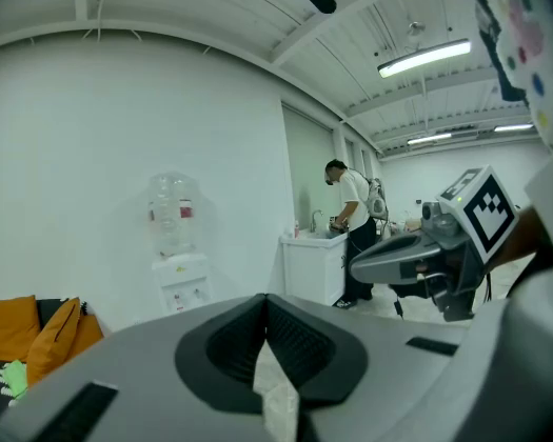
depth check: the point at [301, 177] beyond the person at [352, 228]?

Yes

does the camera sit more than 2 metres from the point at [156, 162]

No

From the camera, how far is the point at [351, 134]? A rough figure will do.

3.1 metres

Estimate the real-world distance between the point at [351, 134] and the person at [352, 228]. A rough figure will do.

2.7 metres

